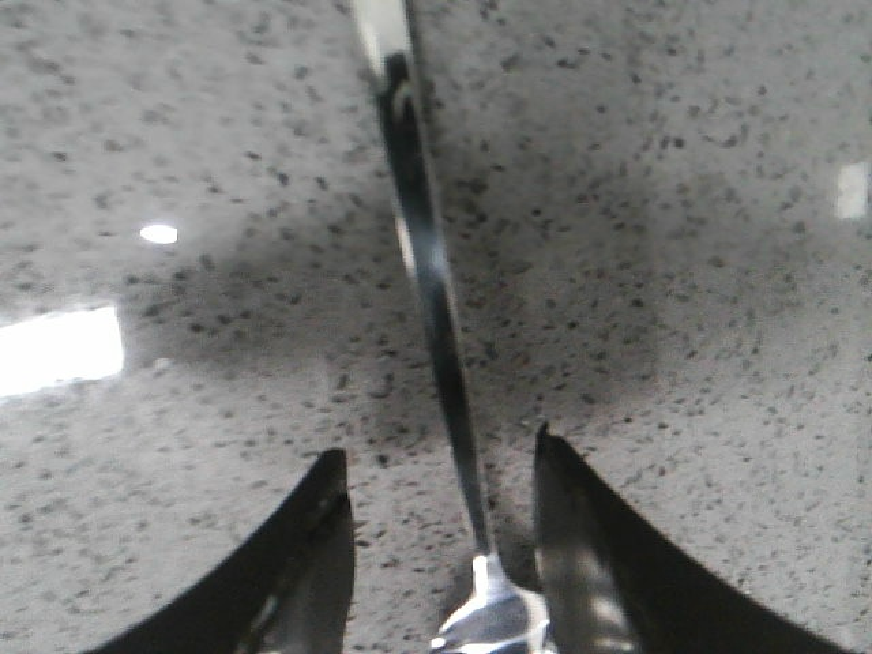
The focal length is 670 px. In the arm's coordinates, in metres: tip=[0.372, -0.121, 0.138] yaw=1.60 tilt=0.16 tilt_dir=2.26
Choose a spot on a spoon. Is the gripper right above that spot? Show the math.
Spoon: at (433, 293)
Where the gripper would land: (430, 426)
Gap right in the image ≈ 0.002 m
Gap up in the image ≈ 0.029 m
Image right, in the arm's axes = (cos(yaw), sin(yaw)) = (cos(1.60), sin(1.60)) = (-0.029, 1.000)
Image up, in the arm's axes = (-sin(yaw), cos(yaw)) = (-1.000, -0.029)
Move = gap right × image right + gap up × image up = 0.002 × (-0.029, 1.000) + 0.029 × (-1.000, -0.029) = (-0.029, 0.001) m
New position = tip + move = (0.372, -0.121) + (-0.029, 0.001) = (0.343, -0.120) m
Distance to move = √((-0.029)² + 0.001²) = 0.029 m
Lined up (within 0.02 m)? 0.029 ≥ 0.02, so no
